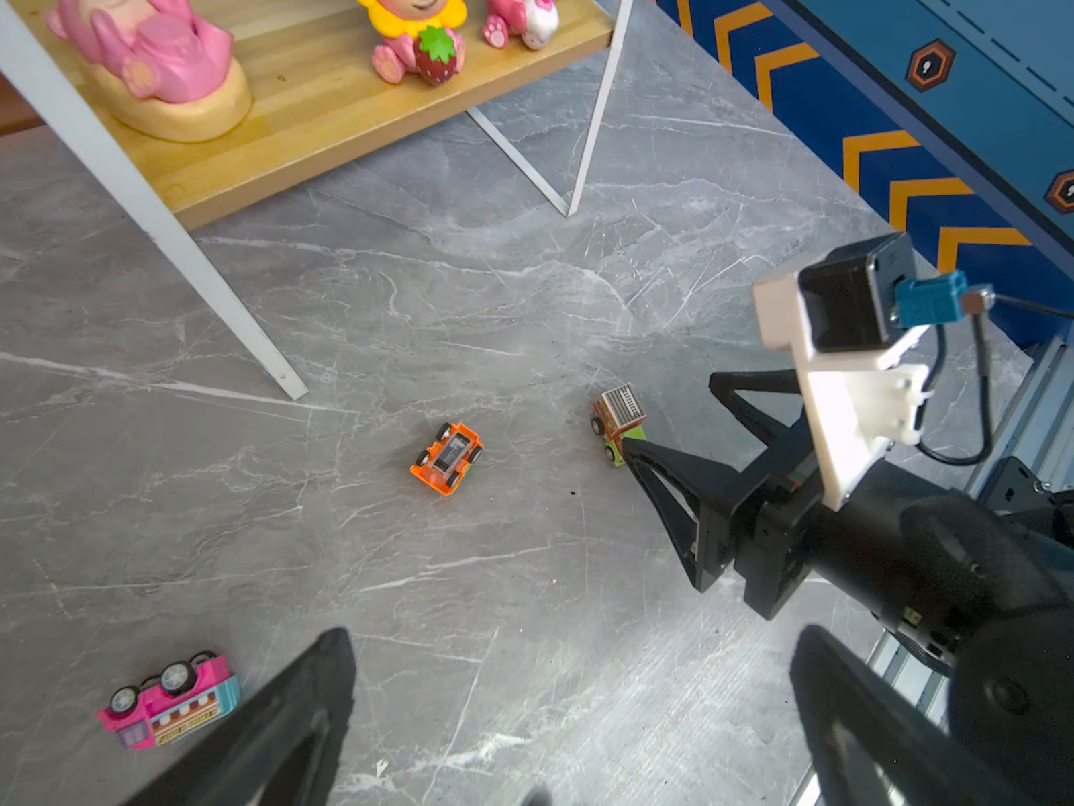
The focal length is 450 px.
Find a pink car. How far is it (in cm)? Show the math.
Pixel: (188, 695)
Edges: (156, 676), (185, 734)
Size in the image = √((185 - 156)² + (734 - 676)²) = 65 px
Physical size ≈ 3.1 cm
Depth = focal length × physical size / size in the image = 450 × 3.1 / 65 = 21.5 cm
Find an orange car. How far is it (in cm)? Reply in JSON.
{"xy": [443, 463], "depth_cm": 30.2}
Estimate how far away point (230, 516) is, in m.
0.289
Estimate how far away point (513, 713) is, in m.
0.283
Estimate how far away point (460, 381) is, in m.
0.357
